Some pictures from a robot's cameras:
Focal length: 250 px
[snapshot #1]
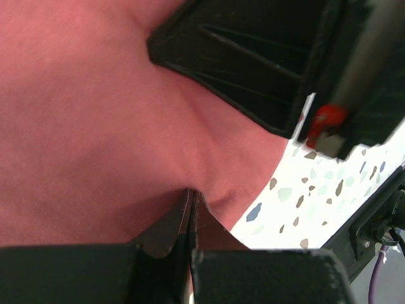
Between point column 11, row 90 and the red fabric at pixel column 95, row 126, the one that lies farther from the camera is the red fabric at pixel column 95, row 126.
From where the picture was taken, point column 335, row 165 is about ten inches away.
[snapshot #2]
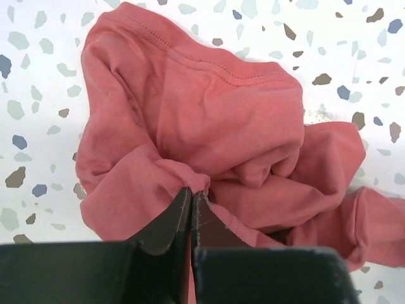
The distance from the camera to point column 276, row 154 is seven inches.
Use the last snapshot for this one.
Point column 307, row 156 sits eight inches from the camera.
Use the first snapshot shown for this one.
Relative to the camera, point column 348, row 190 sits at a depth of eleven inches.
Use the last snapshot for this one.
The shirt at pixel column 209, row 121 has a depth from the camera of seven inches.
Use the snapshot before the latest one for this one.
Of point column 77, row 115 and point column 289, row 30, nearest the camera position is point column 289, row 30.
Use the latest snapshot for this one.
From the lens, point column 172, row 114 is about eight inches away.
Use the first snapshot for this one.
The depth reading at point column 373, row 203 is thirteen inches.
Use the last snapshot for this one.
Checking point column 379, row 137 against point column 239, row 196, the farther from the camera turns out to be point column 379, row 137.
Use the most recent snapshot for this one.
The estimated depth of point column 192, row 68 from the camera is eight inches.
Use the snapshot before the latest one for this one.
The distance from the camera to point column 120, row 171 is five inches.
